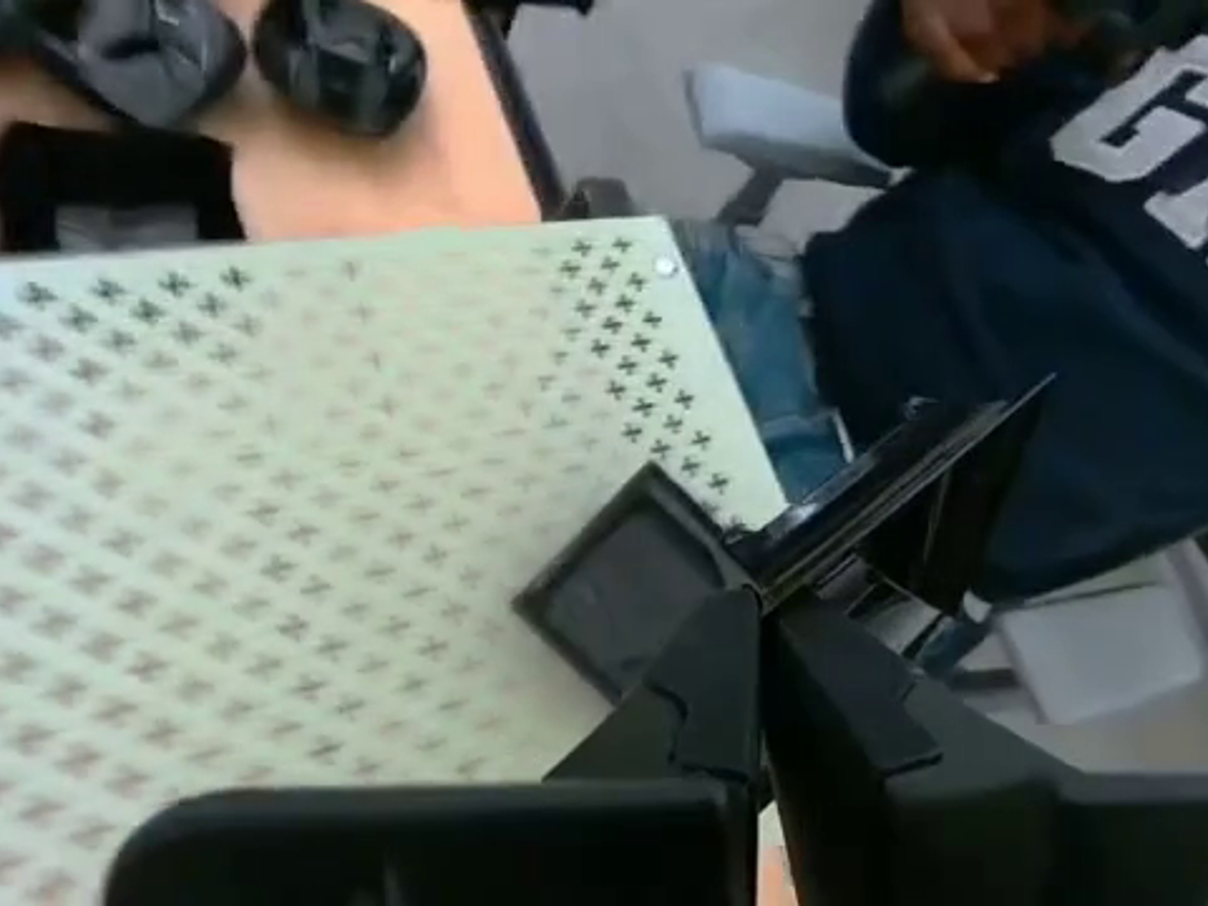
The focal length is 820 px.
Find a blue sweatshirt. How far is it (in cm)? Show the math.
Pixel: (1168, 237)
Edges: (1105, 81), (1207, 525)
Size in the image = √((1207 - 1105)² + (525 - 81)²) = 456 px
True size ≈ 31.7 cm
Distance = focal length × true size / size in the image = 820 × 31.7 / 456 = 57.0 cm
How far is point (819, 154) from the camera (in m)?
0.81
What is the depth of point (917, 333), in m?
0.61
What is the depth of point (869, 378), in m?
0.64
